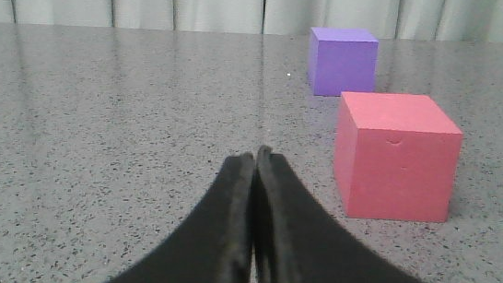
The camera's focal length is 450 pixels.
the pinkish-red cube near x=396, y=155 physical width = 78 millimetres
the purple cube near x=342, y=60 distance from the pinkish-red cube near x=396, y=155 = 207 millimetres
